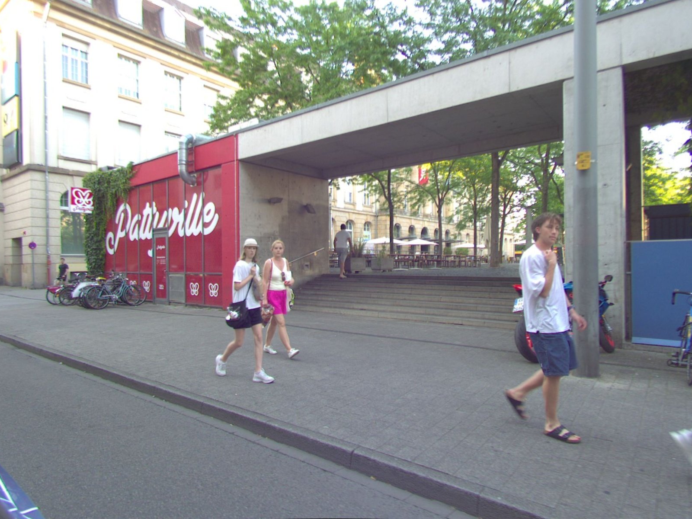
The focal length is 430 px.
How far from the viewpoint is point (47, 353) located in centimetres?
734

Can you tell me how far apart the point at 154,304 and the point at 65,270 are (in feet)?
32.7

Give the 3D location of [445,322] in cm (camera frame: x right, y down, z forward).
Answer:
(210, 131, 920)

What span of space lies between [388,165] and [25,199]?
2439 centimetres

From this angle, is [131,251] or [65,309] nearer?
[65,309]

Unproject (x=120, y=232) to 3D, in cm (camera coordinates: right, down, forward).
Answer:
(-890, -105, 1681)

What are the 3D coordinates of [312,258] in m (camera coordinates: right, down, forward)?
(-1.13, -0.04, 14.56)

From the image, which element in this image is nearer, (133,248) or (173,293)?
(173,293)

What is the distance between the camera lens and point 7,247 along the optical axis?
28130 mm

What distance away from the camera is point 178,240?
14183mm

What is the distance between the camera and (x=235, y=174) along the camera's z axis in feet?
39.9

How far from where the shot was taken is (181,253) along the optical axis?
1413 cm

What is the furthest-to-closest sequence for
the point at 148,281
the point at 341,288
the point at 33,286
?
1. the point at 33,286
2. the point at 148,281
3. the point at 341,288

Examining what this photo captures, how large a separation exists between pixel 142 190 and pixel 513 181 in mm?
28061

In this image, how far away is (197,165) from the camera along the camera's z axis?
1337 cm

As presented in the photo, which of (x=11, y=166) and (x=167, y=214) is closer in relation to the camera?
(x=167, y=214)

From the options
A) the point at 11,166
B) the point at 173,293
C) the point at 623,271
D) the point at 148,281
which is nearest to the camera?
the point at 623,271

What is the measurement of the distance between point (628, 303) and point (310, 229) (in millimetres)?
9716

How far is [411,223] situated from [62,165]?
4108 centimetres

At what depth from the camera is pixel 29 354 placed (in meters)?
7.58

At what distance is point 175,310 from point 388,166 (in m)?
7.87

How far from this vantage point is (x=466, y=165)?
31041mm

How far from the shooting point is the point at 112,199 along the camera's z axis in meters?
16.9
